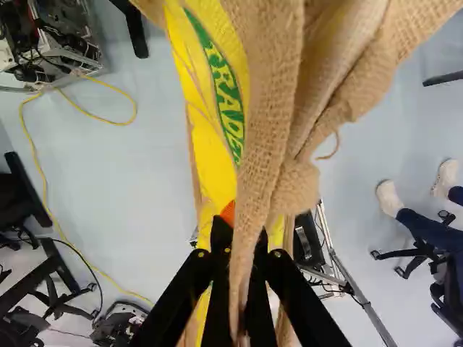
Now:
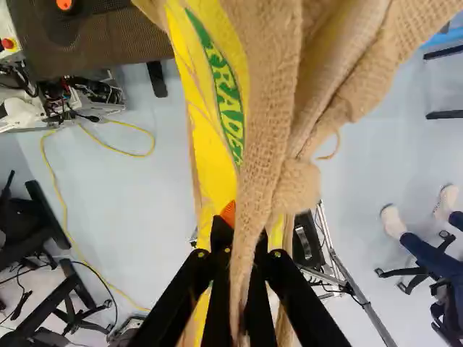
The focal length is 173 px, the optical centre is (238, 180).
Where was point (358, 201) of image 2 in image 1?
[353, 176]
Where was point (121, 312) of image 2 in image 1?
[106, 296]
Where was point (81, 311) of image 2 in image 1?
[64, 294]
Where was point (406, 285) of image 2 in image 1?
[403, 269]
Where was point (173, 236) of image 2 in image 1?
[159, 214]
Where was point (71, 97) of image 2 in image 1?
[39, 39]
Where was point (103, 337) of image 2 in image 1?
[89, 324]
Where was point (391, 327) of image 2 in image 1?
[387, 315]
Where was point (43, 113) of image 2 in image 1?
[11, 59]
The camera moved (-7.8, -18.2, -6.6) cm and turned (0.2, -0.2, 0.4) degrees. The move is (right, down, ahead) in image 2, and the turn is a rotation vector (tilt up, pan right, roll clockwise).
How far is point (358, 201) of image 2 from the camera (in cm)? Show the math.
Match in image 1: (353, 176)
Lens distortion: small
Without the rotation = (353, 176) rotated by (-0.2, 0.2, -0.4) degrees = (354, 176)
Parallax in y = 176 - 201 = -25 px
Pixels from centre = 176 - 180 = -4 px
Depth = (focal length · move down - pixels from centre · move ahead) / parallax = (173 · (-18.2) - (-4) · (-6.6)) / (-25) = (-3148.6 - 26.4) / (-25) = -3175 / (-25) = 127.0 cm
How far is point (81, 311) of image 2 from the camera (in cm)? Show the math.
Match in image 1: (64, 294)
Lens distortion: too large to triangulate
Depth by eye ≈ 157.8 cm
